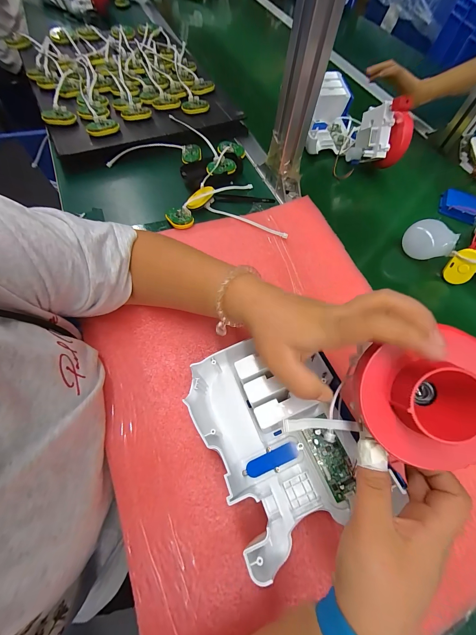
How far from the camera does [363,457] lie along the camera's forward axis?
0.18m

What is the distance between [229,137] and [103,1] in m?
0.71

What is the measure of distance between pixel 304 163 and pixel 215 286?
427 millimetres

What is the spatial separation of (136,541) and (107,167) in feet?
1.81

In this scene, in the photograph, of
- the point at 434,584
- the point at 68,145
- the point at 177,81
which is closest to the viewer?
the point at 434,584

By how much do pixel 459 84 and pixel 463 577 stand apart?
87.1cm

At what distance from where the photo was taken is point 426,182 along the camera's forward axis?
1.949ft

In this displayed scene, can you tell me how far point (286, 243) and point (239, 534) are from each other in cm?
36.5

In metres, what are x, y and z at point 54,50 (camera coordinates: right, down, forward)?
(-0.396, -0.579, 0.565)

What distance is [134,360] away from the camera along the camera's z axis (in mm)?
306

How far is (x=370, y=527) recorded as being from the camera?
15.7cm

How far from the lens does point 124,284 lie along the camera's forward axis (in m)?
0.28

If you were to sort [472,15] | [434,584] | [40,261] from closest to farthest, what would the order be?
[434,584] → [40,261] → [472,15]

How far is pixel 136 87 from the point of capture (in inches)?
21.23

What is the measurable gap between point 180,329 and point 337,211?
0.47 m

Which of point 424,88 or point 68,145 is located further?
point 424,88

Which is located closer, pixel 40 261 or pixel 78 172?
pixel 40 261

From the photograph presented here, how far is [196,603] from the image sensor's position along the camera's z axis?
217 millimetres

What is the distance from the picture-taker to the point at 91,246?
0.24 metres

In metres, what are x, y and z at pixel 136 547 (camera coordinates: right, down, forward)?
(-0.090, 0.205, 0.231)

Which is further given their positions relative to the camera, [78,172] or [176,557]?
[78,172]

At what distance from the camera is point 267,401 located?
9.16 inches

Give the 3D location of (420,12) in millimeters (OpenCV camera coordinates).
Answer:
(713, -1189, 998)
